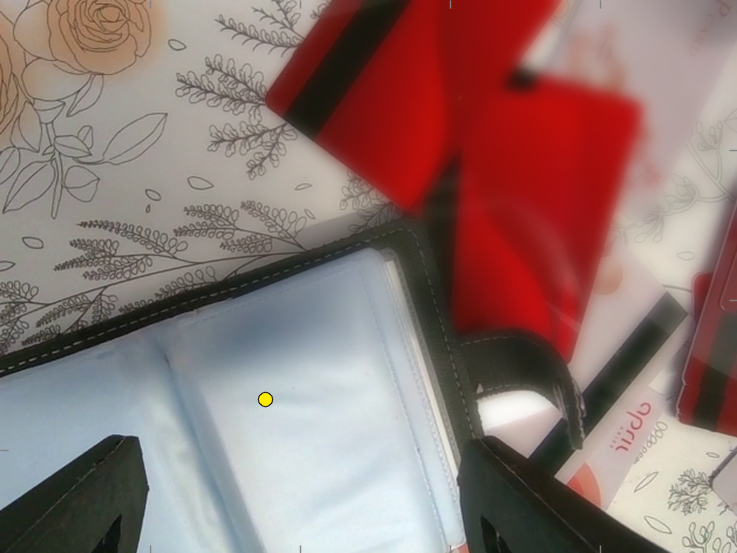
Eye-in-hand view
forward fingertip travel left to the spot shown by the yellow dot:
0.04 meters
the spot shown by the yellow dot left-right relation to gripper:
left
